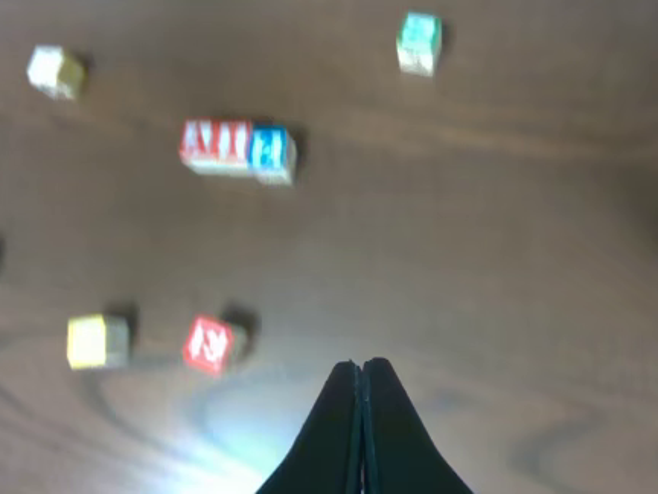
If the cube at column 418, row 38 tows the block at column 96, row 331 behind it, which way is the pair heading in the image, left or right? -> Right
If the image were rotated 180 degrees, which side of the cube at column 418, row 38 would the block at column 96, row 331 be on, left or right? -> Right
